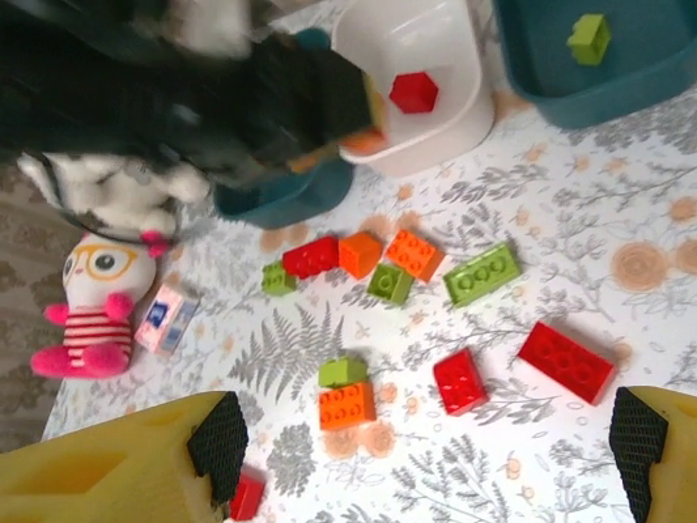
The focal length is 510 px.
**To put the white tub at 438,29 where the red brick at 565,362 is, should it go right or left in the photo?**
Right

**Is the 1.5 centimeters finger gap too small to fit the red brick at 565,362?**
Yes

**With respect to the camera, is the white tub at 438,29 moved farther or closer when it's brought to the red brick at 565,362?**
Closer

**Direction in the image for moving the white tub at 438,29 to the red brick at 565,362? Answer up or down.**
Down

